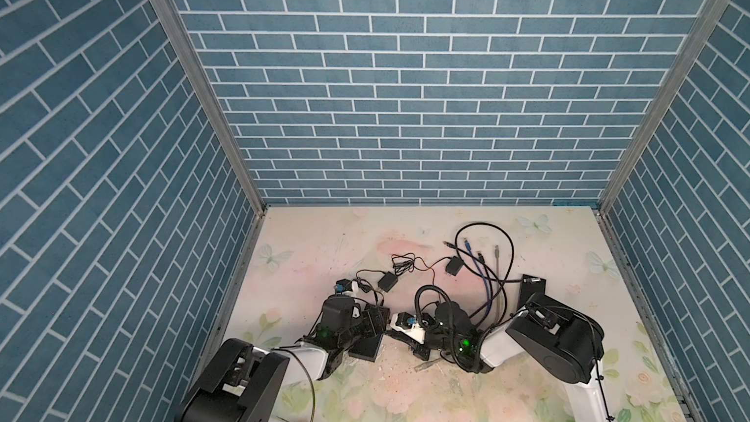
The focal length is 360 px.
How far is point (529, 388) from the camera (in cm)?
86.0
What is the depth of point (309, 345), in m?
0.659
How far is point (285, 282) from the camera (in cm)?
104.6
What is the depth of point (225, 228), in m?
1.071
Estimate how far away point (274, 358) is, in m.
0.486
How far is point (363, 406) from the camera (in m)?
0.833
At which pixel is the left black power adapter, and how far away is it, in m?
(389, 281), 1.030 m
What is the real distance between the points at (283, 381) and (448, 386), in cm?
47.1
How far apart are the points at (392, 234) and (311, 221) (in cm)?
28.2
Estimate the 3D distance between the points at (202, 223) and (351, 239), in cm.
41.0
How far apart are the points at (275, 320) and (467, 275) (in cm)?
54.7
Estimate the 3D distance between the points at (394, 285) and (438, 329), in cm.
23.2
